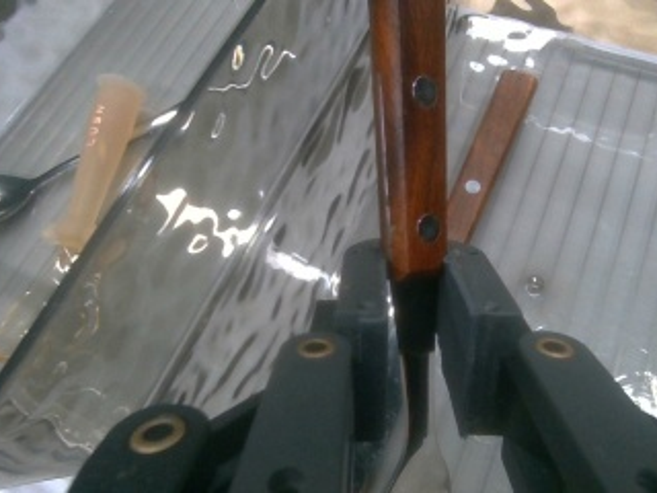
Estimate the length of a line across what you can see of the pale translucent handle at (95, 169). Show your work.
True size ≈ 8.2 cm
Endpoints: (69, 253), (124, 81)
Size in pixels = √((124 - 69)² + (253 - 81)²) = 181 px
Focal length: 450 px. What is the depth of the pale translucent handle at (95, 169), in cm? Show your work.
Depth = focal length · true size / size in pixels = 450 · 8.2 / 181 = 20.4 cm
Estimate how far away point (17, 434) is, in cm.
10.8
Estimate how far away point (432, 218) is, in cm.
8.4
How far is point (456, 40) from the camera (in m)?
0.219
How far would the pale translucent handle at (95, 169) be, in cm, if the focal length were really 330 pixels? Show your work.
Depth = focal length · true size / size in pixels = 330 · 8.2 / 181 = 15.0 cm
